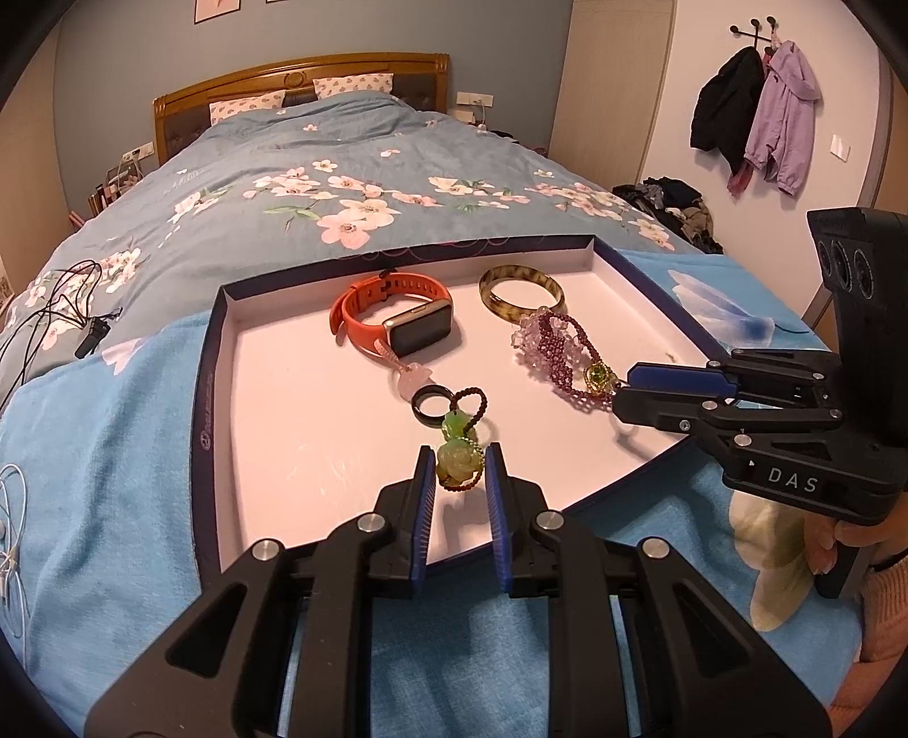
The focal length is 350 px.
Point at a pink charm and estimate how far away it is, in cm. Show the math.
Position in the image: (414, 375)
Edge pixels: (398, 392), (426, 367)
Span in the image = √((426 − 398)² + (392 − 367)²) = 38 px
True span ≈ 1.9 cm
Distance = focal length × true span / span in the image = 350 × 1.9 / 38 = 17.5 cm
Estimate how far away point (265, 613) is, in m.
0.047
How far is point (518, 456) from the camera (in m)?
0.158
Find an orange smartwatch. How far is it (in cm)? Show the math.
Position in the image: (420, 326)
Edge pixels: (331, 308), (452, 316)
Span in the image = √((452 − 331)² + (316 − 308)²) = 121 px
True span ≈ 7.1 cm
Distance = focal length × true span / span in the image = 350 × 7.1 / 121 = 20.5 cm
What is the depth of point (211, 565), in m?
0.083
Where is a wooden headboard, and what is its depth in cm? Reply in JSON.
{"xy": [420, 75], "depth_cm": 149.8}
